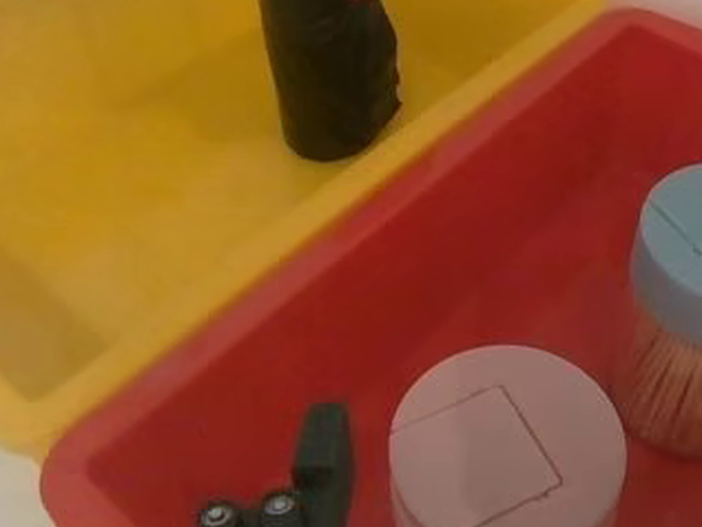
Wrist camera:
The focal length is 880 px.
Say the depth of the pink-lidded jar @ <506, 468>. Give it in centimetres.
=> ~17.7 cm
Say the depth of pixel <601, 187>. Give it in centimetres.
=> ~33.2 cm
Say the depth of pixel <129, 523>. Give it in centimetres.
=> ~19.5 cm
